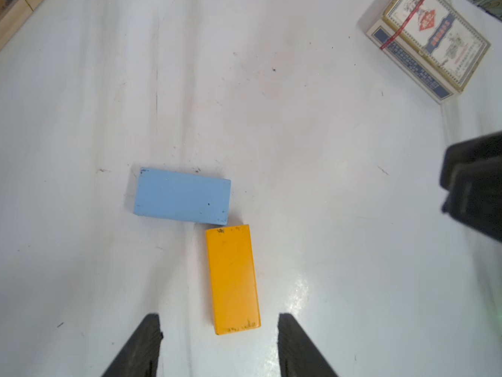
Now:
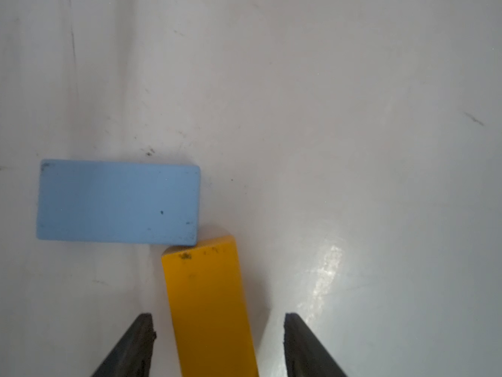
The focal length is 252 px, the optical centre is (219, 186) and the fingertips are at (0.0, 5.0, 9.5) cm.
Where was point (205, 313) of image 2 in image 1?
[230, 265]
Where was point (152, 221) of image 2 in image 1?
[202, 209]
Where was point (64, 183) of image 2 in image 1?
[153, 182]
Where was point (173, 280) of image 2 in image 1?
[211, 245]
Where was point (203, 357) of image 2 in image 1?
[227, 292]
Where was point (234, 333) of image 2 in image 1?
[246, 280]
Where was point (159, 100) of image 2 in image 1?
[205, 140]
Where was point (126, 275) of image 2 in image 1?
[177, 245]
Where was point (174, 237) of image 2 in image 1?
[215, 219]
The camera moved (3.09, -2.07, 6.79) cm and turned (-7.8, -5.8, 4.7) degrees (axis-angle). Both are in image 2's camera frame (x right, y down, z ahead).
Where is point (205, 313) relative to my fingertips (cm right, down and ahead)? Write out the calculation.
Match in image 1: (230, 265)
Lens distortion: small
Corrected for the turn = (230, 265) rotated by (7.8, 5.8, -4.7) degrees = (260, 227)
Parallax in y = 227 - 313 = -86 px
Pixels from centre = 227 - 186 = 41 px
Depth = (focal length * move down - pixels from centre * move ahead) / parallax = (252 * (-2.07) - 41 * 6.79) / (-86) = (-521.64 - 278.39) / (-86) = -800.03 / (-86) = 9.3 cm
Right of the camera ≈ -0.5 cm
Down from the camera ≈ 4.4 cm
Offset = (right, down, depth) - fingertips = (-0.5, 4.4, 9.3) - (0.0, 5.0, 9.5) = (-0.5, -0.6, -0.2) cm
Between the fingers? yes
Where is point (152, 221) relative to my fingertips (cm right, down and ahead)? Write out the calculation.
Match in image 1: (202, 209)
Lens distortion: small
Corrected for the turn = (202, 209) rotated by (7.8, 5.8, -4.7) degrees = (228, 175)
Parallax in x = 228 - 152 = 76 px
Pixels from centre = 228 - 219 = 9 px
Depth = (focal length * move right - pixels from centre * move ahead) / parallax = (252 * 3.09 - 9 * 6.79) / 76 = (778.68 - 61.11) / 76 = 717.57 / 76 = 9.4 cm
Right of the camera = (x - centre x) * depth / focal length = (152 - 219) * 9.4 / 252 = -2.5 cm
Down from the camera = (y - centre y) * depth / focal length = (221 - 186) * 9.4 / 252 = 1.3 cm
Offset = (right, down, depth) - fingertips = (-2.5, 1.3, 9.4) - (0.0, 5.0, 9.5) = (-2.5, -3.7, -0.1) cm
Between the fingers? no
